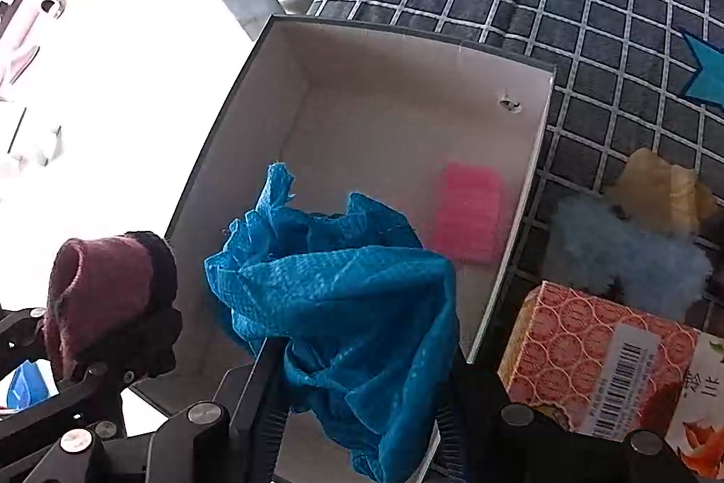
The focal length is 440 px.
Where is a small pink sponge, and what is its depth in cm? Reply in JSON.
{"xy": [465, 235], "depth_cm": 29.9}
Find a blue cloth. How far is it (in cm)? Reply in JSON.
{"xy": [363, 302], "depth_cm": 8.9}
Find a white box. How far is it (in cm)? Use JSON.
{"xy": [359, 107], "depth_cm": 35.9}
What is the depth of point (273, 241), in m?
0.102
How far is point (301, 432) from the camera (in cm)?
29.7
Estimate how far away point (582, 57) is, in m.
0.328
